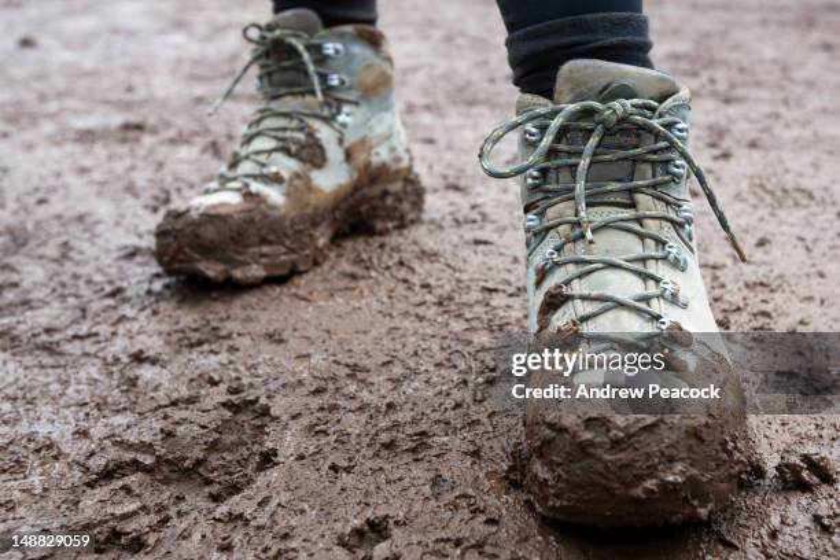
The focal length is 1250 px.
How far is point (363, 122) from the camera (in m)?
1.067
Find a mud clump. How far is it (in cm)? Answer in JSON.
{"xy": [805, 471], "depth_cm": 74.3}
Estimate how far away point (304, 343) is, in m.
0.936
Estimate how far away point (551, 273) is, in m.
0.787
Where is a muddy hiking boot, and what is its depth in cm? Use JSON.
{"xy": [619, 295], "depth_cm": 74.6}
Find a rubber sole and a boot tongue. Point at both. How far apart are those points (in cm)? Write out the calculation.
Rubber sole: at (276, 234), depth ≈ 100.5 cm
Boot tongue: at (607, 92), depth ≈ 78.1 cm
Difference in the image plane ≈ 24.6 cm
Depth difference = 100.5 - 78.1 = 22.4 cm
Total distance = √(difference in the image plane² + depth difference²) = √(24.6² + 22.4²) = 33.3 cm
